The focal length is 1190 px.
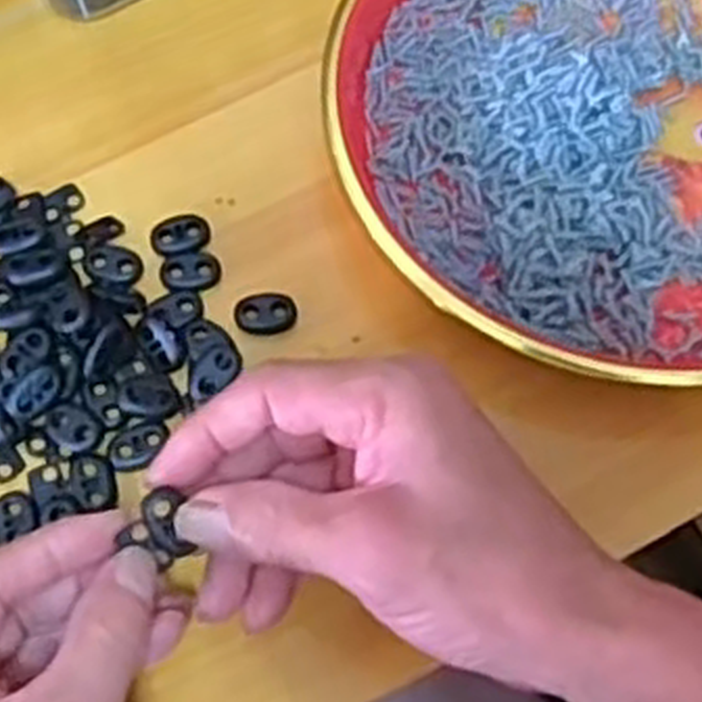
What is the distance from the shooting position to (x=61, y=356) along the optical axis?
0.401 meters

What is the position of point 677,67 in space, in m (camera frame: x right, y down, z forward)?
(0.123, -0.108, 0.462)

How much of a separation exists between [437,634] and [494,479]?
0.145 feet

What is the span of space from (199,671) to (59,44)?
24.6 cm

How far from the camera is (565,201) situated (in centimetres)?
43.3

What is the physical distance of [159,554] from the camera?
1.166 feet

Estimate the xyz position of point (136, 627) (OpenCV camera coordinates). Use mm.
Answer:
(-61, 78, 335)

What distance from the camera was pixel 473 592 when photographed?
325 millimetres

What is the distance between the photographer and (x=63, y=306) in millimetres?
403

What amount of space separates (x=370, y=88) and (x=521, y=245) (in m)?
0.086

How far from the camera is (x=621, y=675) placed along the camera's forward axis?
1.077ft

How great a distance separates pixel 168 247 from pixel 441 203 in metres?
0.101

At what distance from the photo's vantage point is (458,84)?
0.454 meters

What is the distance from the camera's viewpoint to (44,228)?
1.404ft

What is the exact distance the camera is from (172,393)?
0.403m

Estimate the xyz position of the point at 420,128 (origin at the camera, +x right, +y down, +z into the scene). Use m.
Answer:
(0.025, -0.084, 0.447)

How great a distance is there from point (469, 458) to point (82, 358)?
0.143 meters
